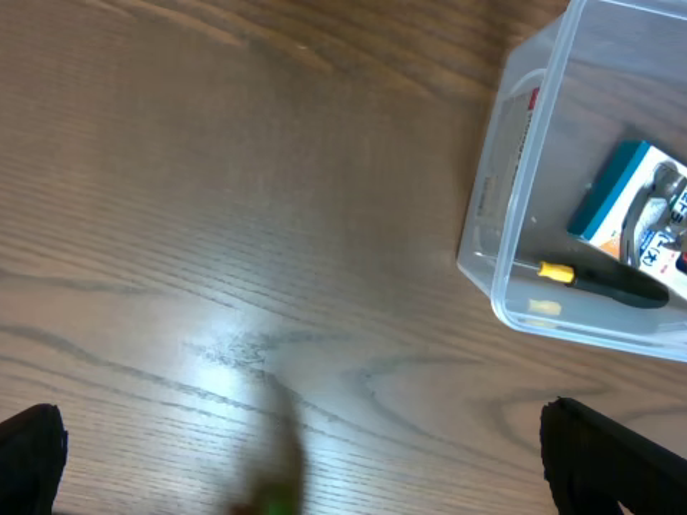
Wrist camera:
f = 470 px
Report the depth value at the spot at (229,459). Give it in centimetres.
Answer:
About 36.4 cm
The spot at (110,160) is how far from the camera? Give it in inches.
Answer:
About 12.3 in
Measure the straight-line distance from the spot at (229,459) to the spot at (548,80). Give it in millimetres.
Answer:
About 341 mm
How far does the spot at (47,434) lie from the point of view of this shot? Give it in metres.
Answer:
About 0.086 m
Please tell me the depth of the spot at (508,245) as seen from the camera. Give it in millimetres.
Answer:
About 260 mm
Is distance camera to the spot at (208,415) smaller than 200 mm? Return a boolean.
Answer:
False
